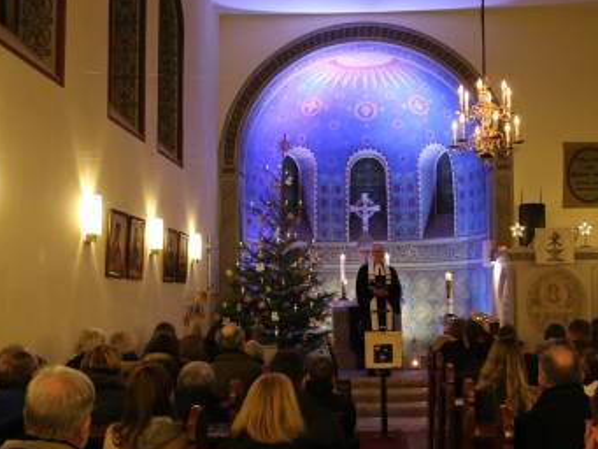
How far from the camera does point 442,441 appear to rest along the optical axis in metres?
7.37

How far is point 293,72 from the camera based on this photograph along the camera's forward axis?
15807 millimetres

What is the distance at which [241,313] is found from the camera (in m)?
13.3

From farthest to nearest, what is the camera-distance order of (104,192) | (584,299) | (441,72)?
(441,72)
(584,299)
(104,192)

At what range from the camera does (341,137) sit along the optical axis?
712 inches

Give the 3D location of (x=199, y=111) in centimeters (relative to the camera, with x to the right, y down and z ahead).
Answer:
(-168, -191, 1393)

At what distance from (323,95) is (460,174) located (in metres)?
3.41

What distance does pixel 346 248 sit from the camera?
698 inches

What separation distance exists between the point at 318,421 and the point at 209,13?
1111cm

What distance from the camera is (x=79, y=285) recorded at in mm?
8461

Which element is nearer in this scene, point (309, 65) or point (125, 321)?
point (125, 321)

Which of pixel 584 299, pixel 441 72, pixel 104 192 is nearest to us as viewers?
pixel 104 192

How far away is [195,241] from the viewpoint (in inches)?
530

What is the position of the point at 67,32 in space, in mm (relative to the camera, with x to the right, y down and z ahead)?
(-2325, -1928, 8456)

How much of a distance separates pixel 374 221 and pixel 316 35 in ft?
15.3

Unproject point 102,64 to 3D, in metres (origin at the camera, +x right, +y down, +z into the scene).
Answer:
(-2.24, -1.83, 9.57)

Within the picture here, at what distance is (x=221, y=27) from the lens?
15548mm

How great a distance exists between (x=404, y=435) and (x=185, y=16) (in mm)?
7344

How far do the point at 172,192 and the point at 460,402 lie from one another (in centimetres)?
699

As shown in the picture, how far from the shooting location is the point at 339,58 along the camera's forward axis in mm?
16918

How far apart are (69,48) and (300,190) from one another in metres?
9.98

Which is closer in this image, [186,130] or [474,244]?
[186,130]

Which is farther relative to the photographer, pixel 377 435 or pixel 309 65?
pixel 309 65
